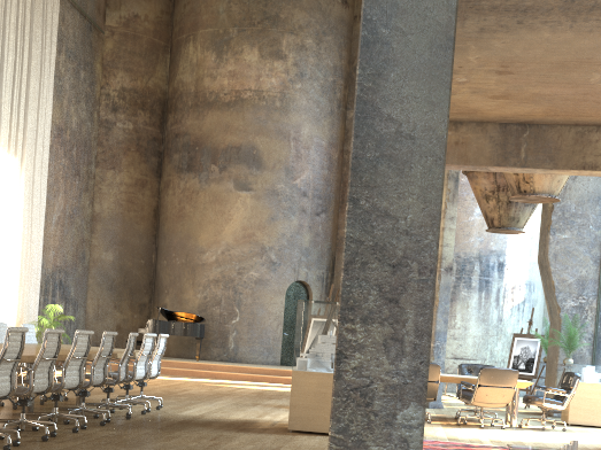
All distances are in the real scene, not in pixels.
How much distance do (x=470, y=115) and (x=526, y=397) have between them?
496 cm

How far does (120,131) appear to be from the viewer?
27618 mm

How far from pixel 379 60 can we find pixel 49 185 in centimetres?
1986

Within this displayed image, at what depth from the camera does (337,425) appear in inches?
188

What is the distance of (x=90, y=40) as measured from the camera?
1041 inches

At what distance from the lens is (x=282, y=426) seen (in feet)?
40.0

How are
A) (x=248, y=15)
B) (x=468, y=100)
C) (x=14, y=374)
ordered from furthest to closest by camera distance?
(x=248, y=15)
(x=468, y=100)
(x=14, y=374)

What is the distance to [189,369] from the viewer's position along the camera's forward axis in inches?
942

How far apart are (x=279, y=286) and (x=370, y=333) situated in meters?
21.7

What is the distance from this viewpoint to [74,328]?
2588 cm

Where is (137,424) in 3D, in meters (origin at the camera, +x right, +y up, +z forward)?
(-1.83, -2.22, 11.07)

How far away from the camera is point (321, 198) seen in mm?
27361

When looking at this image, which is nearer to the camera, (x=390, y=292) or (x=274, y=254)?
(x=390, y=292)

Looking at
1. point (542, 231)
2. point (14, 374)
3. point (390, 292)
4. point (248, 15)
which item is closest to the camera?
point (390, 292)

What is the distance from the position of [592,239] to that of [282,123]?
1039 cm

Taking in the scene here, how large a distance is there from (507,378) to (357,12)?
16.5 metres

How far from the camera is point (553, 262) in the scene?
61.3ft

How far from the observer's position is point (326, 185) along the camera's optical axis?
1085 inches

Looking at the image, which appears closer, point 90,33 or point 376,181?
point 376,181

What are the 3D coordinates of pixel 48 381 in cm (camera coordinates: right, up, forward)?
(-236, -146, 926)

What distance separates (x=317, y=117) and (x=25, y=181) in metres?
8.60

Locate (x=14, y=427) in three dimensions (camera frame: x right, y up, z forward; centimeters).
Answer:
(-285, -200, 975)

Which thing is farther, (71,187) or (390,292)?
(71,187)
